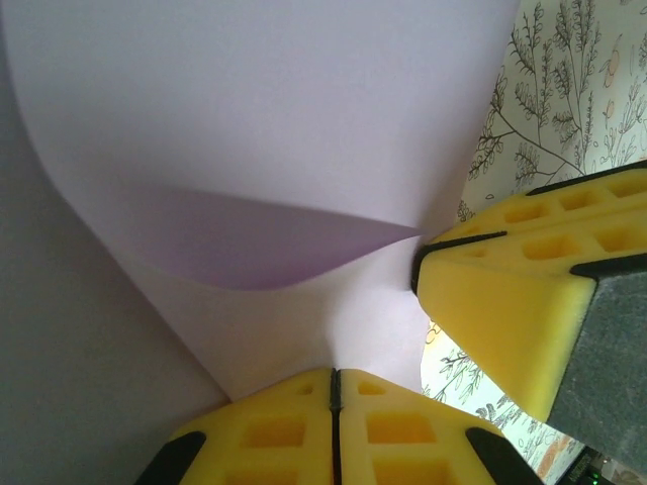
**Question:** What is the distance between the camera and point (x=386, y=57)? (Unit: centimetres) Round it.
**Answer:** Approximately 8 centimetres.

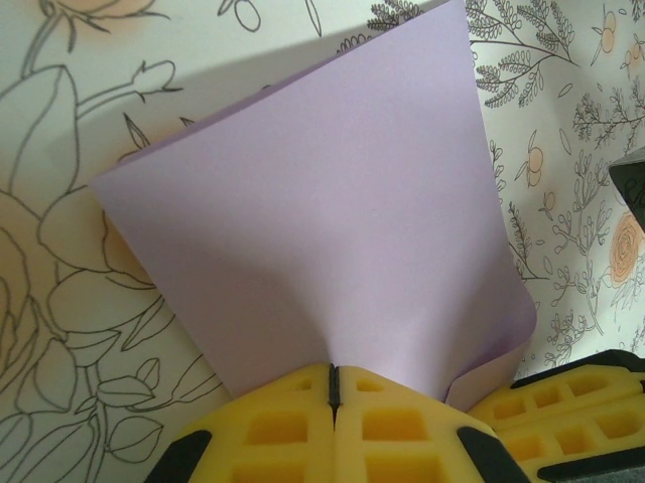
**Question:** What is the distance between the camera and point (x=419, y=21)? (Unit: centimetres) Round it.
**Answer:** Approximately 9 centimetres.

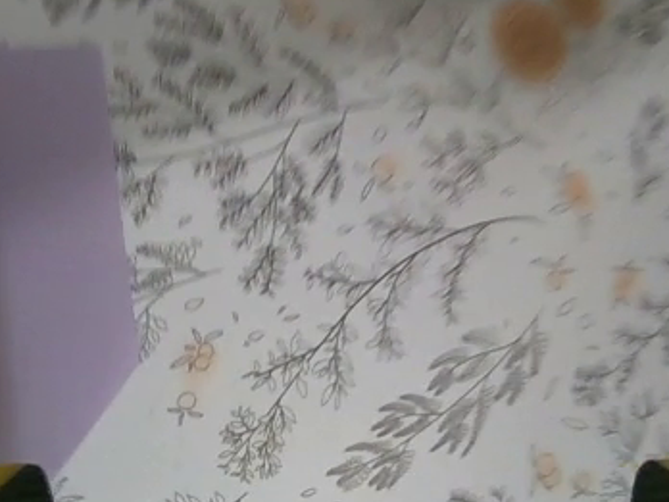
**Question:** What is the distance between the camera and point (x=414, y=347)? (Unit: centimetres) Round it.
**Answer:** Approximately 28 centimetres.

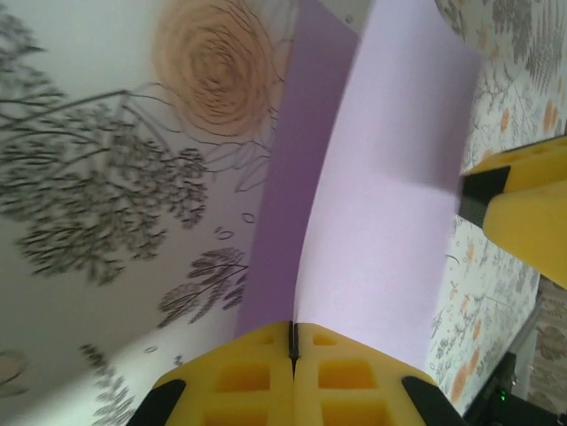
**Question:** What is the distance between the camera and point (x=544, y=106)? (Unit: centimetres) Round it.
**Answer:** Approximately 39 centimetres.

